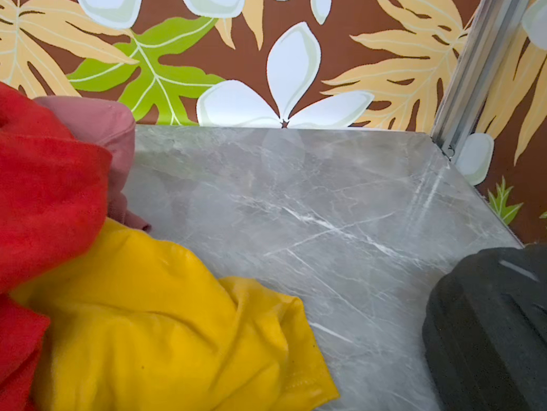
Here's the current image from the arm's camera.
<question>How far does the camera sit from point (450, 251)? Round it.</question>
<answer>31 cm</answer>
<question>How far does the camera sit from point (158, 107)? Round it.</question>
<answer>46 cm</answer>
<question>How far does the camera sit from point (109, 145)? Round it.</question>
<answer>23 cm</answer>
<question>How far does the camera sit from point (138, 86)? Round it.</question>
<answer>45 cm</answer>
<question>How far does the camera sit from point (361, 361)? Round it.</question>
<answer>22 cm</answer>
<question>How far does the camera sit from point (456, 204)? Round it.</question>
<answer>36 cm</answer>
